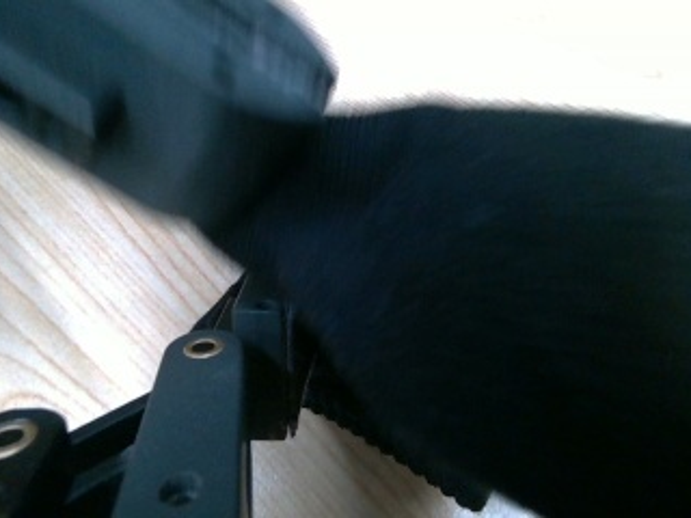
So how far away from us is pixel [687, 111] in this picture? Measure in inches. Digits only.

6.5

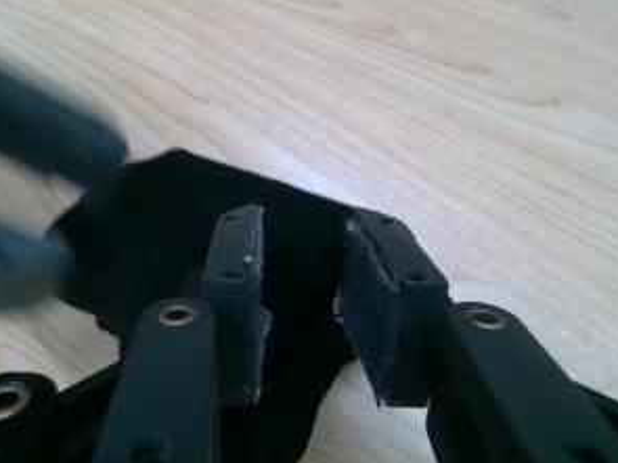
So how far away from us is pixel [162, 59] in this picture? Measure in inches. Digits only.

8.8

